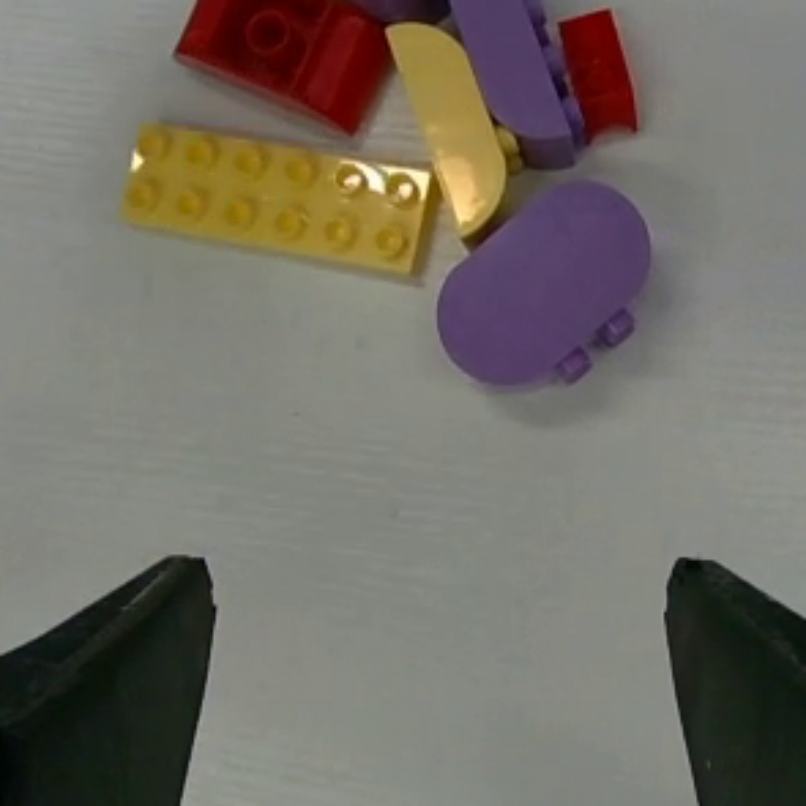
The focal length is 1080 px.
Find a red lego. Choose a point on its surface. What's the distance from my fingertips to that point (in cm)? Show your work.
Where the fingertips would meet: at (433, 583), depth ≈ 14.9 cm
Red lego: at (269, 34), depth ≈ 32.0 cm
Forward = object depth − fingertip depth = 32.0 − 14.9 = 17.1 cm
Right of the fingertips ≈ -4.9 cm
Down from the fingertips ≈ -13.9 cm
Distance = √(forward² + right² + down²) = √(17.1² + (-4.9)² + (-13.9)²) = 22.6 cm
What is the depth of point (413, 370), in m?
0.324
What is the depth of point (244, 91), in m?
0.336
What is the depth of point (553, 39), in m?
0.318
